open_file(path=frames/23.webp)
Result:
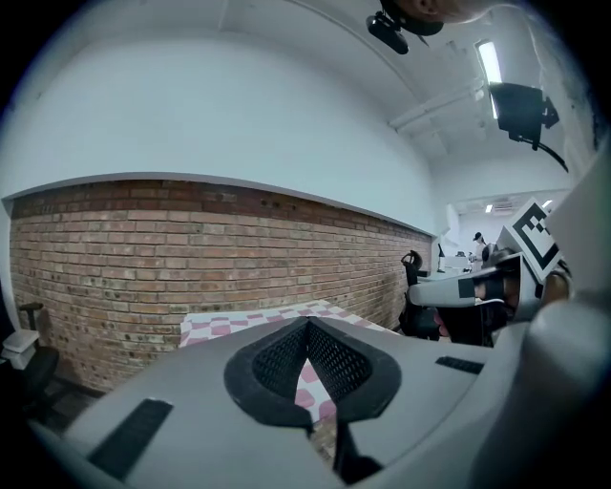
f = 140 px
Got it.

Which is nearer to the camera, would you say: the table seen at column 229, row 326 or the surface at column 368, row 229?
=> the table seen at column 229, row 326
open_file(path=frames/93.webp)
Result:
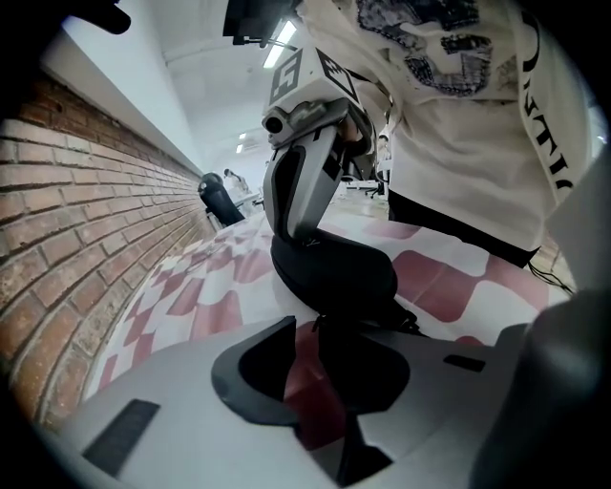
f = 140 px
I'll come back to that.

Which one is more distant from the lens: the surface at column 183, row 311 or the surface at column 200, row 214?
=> the surface at column 200, row 214
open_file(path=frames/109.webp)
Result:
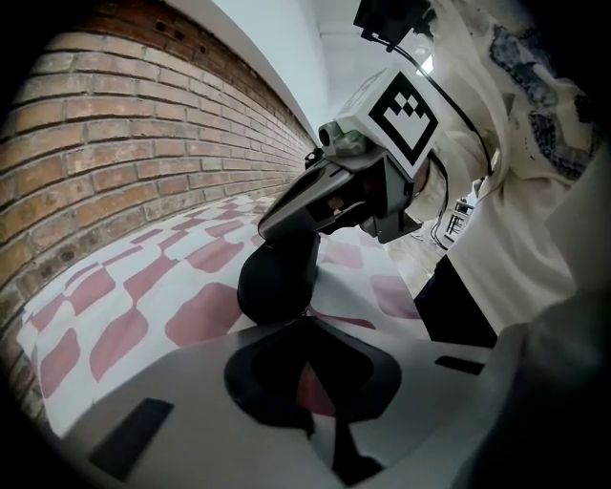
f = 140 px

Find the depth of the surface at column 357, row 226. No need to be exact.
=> 39 centimetres
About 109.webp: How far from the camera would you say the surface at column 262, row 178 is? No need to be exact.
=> 89 centimetres
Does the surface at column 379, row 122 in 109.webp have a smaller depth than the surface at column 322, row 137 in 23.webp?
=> yes
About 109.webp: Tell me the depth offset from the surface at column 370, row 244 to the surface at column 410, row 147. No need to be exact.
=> -21 centimetres
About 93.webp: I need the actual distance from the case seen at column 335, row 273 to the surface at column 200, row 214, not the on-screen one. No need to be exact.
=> 188 centimetres
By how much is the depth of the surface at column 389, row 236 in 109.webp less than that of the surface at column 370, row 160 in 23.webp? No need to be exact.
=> 96 centimetres
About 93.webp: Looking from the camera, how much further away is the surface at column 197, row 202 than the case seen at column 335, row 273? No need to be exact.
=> 140 centimetres
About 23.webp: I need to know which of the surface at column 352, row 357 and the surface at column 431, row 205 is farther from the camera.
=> the surface at column 431, row 205
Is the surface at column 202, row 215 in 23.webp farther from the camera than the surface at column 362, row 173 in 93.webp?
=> yes
